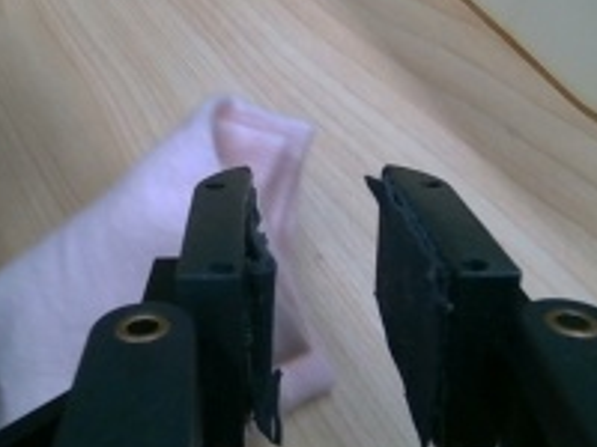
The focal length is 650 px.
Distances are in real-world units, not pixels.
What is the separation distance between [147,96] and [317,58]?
0.056 metres

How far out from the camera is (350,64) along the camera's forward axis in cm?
20.8

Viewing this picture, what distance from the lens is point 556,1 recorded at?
18.8 cm

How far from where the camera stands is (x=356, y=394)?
154mm

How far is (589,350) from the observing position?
65 mm

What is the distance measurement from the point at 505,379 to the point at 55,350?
8.3 centimetres

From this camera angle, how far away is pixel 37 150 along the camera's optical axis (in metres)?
0.181

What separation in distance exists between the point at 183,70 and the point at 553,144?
115mm

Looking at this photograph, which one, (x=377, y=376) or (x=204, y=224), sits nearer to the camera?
(x=204, y=224)

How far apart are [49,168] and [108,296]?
66mm

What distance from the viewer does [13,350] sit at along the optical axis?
0.117 m

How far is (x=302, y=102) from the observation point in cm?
19.7

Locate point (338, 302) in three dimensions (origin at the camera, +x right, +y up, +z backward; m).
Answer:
(0.010, -0.019, -0.165)

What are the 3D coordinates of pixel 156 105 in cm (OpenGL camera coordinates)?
(-4.3, 3.6, -19.3)

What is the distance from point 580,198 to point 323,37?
9.3 cm

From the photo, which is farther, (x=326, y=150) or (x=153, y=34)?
(x=153, y=34)

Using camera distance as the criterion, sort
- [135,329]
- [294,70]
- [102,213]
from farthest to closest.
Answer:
[294,70] > [102,213] > [135,329]

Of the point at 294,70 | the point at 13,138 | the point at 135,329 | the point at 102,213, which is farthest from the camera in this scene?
the point at 294,70

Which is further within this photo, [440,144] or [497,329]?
[440,144]

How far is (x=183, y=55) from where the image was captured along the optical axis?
205 mm

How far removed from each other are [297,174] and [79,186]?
0.198 ft

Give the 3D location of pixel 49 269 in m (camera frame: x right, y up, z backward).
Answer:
(-0.051, -0.009, -0.131)

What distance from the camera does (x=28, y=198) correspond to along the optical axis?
17.3cm
